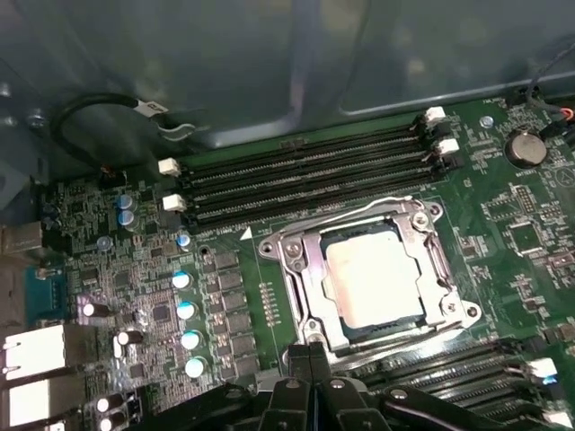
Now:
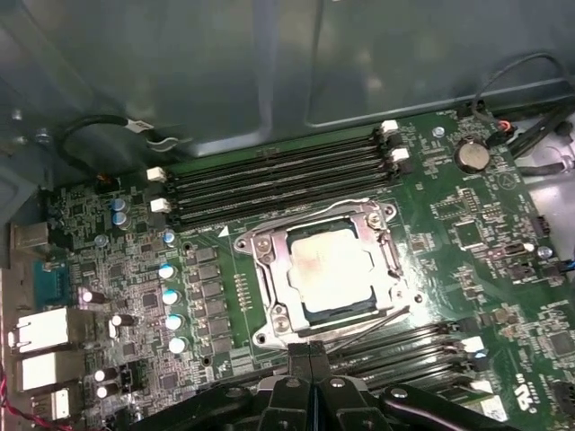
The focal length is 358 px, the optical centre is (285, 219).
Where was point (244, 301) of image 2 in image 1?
[272, 314]
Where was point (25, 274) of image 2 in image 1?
[15, 283]
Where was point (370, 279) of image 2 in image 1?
[418, 290]
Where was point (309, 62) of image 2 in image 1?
[356, 32]
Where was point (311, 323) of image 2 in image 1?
[351, 341]
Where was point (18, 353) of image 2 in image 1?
[4, 381]
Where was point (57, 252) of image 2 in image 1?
[52, 257]
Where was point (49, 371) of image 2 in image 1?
[42, 402]
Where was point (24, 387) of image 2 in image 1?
[11, 423]
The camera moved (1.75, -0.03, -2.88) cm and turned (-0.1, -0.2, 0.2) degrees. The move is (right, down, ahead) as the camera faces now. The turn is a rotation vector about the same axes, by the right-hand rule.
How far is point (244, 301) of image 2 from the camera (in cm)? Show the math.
In image 1: (272, 314)
Lens distortion: small
Without the rotation = (272, 314) rotated by (0.1, 0.2, -0.2) degrees = (274, 313)
Disparity in x = 274 - 244 = 30 px
Pixels from centre = 274 - 285 = -11 px
Depth = (focal length * move right - pixels from centre * move ahead) / disparity = (358 * 1.75 - (-11) * (-2.88)) / 30 = (626.5 - 31.68) / 30 = 594.82 / 30 = 19.8 cm
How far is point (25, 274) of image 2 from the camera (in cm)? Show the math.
In image 1: (15, 283)
Lens distortion: small
Without the rotation = (15, 283) rotated by (0.1, 0.2, -0.2) degrees = (17, 283)
Disparity in y = 283 - 274 = 9 px, too small to triangulate
Depth by eye ~ 18.7 cm
